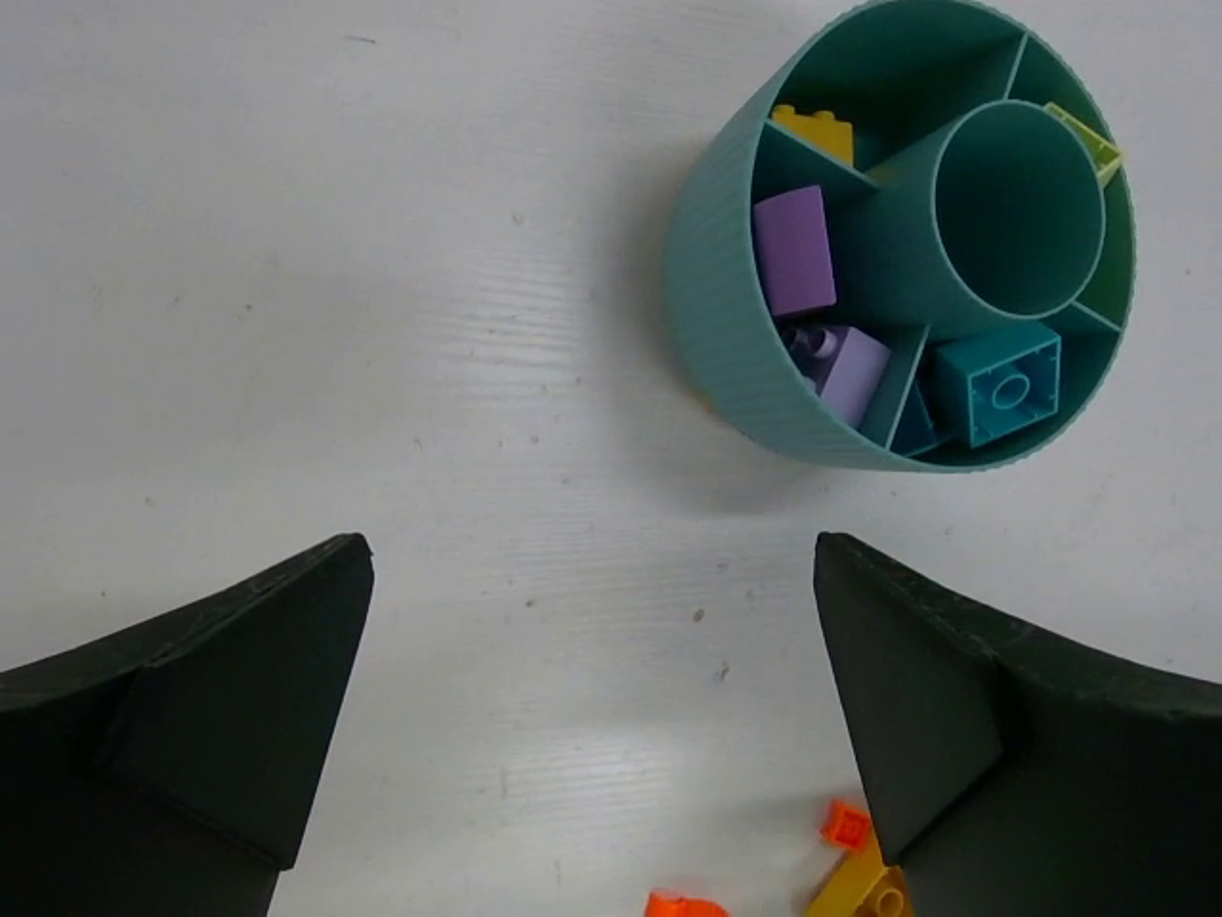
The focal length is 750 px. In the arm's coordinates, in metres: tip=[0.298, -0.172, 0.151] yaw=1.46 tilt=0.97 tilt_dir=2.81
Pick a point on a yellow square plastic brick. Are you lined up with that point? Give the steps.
Yellow square plastic brick: at (1114, 157)
Going straight down, the gripper lands at: (490, 530)
Error right in the image ≈ 0.190 m
Error up in the image ≈ 0.121 m
Image right, in the arm's axes = (cos(yaw), sin(yaw)) = (cos(1.46), sin(1.46)) = (0.111, 0.994)
Image up, in the arm's axes = (-sin(yaw), cos(yaw)) = (-0.994, 0.111)
Move = error right × image right + error up × image up = 0.190 × (0.111, 0.994) + 0.121 × (-0.994, 0.111) = (-0.099, 0.202) m
New position = tip + move = (0.298, -0.172) + (-0.099, 0.202) = (0.199, 0.030) m
Length of the move = √((-0.099)² + 0.202²) = 0.225 m
Lined up (within 0.02 m)? 0.225 ≥ 0.02, so no
